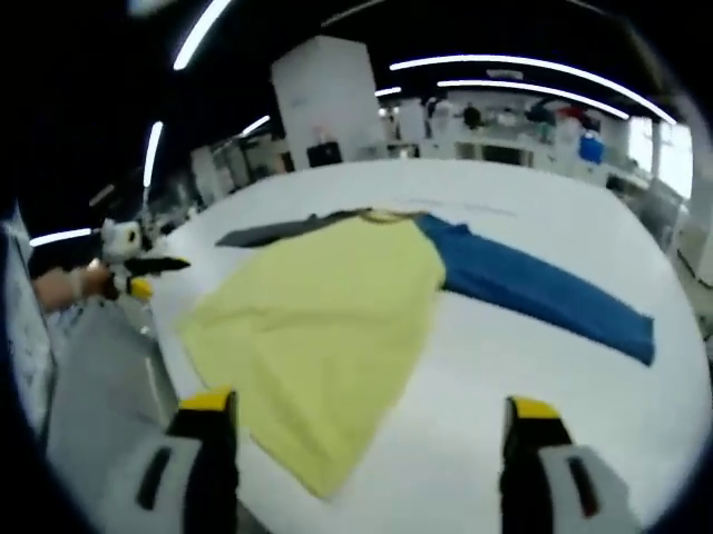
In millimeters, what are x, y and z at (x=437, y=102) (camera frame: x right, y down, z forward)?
(1304, -3467, 3217)

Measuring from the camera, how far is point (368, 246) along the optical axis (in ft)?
1.207

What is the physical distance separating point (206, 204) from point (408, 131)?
4717mm

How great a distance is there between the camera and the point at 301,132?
2.576 meters

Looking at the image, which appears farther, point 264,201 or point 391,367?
point 264,201

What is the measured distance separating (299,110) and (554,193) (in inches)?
125.18

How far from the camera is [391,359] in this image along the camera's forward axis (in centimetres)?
20.3

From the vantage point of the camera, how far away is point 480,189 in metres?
0.533

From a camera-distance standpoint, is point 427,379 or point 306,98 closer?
point 427,379

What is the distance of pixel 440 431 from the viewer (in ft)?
0.471

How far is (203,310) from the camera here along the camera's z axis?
1.062 feet

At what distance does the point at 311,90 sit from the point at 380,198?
111.96 inches

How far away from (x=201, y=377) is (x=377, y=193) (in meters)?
0.594

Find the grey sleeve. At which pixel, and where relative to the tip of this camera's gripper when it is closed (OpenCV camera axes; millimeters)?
[279, 231], offset (-220, -186, 383)

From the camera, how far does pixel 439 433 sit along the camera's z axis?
5.60 inches

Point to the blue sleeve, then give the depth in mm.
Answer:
(545, 292), 220 mm

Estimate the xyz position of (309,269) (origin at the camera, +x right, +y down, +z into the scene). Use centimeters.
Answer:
(-9.0, -2.7, 35.1)

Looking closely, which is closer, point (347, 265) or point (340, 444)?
point (340, 444)

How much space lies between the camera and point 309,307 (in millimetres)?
281
